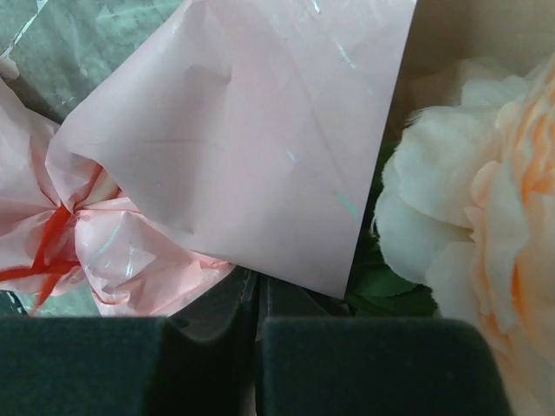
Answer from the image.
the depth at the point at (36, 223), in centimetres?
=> 13.7 centimetres.
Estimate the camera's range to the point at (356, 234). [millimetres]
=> 90 millimetres.
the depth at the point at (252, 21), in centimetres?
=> 7.5 centimetres.
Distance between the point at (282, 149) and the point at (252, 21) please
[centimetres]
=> 2.7 centimetres.
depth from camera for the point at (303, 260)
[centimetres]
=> 9.8 centimetres.
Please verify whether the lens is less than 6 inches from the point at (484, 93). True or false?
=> True.
